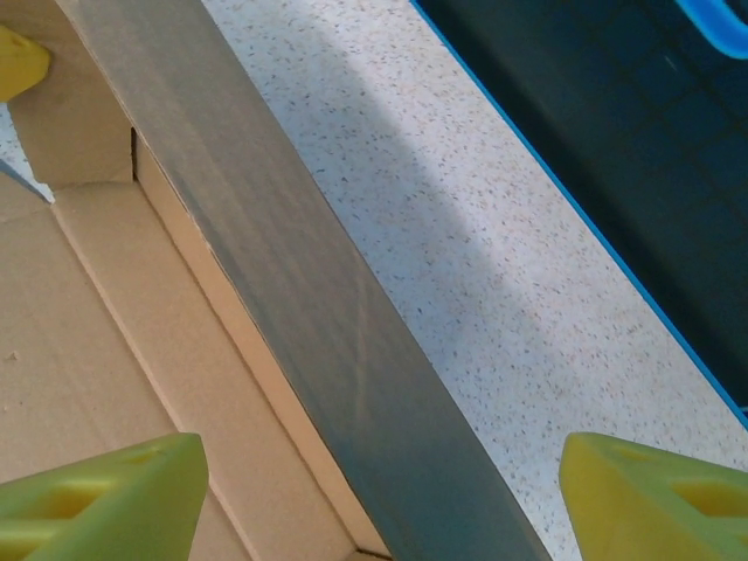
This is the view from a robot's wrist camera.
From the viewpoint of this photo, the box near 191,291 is twenty-eight centimetres away.
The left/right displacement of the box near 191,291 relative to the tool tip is twelve centimetres to the left.
